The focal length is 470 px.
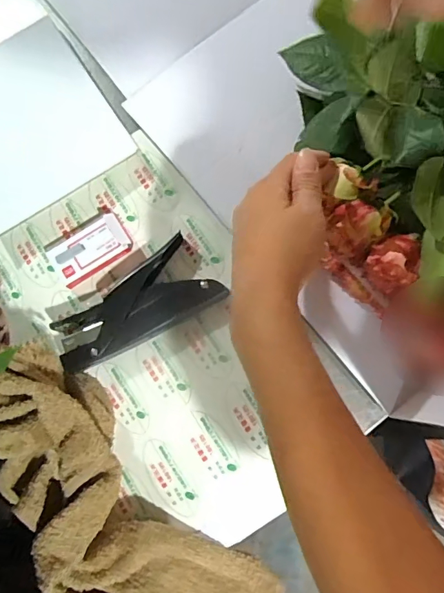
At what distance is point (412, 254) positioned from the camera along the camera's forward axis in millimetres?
307

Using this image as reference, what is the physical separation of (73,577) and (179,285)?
0.250 m

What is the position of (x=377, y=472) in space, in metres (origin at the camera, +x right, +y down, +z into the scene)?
(0.077, 0.087, 0.228)

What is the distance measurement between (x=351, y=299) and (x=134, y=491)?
0.833ft

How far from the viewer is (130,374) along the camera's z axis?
415 millimetres

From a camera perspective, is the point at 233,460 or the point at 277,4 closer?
the point at 233,460

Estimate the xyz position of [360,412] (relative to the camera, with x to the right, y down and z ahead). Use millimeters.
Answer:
(122, 102, 408)

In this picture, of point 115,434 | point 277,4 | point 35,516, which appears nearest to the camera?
point 35,516

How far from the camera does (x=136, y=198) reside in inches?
17.65

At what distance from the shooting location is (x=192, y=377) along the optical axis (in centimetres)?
41.1

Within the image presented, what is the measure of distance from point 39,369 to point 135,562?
0.174 meters

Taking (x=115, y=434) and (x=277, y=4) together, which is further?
(x=277, y=4)

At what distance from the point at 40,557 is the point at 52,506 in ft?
0.115

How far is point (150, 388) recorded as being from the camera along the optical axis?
411 mm

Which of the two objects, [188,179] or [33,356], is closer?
[33,356]

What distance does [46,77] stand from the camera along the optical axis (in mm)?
480

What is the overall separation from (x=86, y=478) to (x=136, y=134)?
0.317m

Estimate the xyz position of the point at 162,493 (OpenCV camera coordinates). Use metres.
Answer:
(-0.052, 0.171, 0.404)

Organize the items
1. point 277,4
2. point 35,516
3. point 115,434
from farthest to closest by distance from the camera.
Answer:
1. point 277,4
2. point 115,434
3. point 35,516

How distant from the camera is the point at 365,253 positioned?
33.1 centimetres

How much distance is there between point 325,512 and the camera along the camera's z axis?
206mm

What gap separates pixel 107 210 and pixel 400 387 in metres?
0.310

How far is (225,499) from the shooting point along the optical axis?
393 mm
